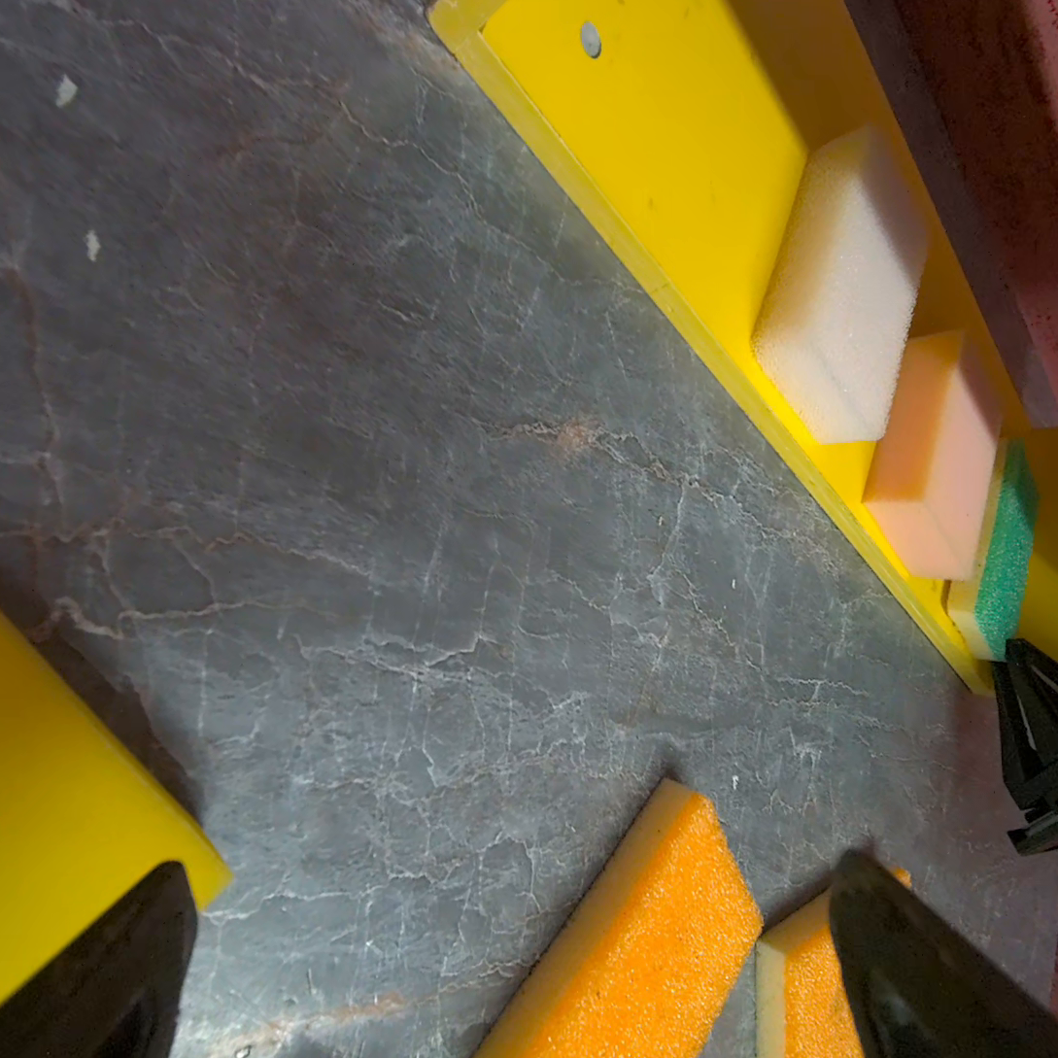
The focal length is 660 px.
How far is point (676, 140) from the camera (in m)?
0.241
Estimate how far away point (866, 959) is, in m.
0.085
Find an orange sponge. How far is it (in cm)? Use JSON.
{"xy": [600, 1035], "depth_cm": 20.5}
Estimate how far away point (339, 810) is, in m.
0.174
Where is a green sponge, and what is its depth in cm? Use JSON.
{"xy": [989, 597], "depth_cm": 38.9}
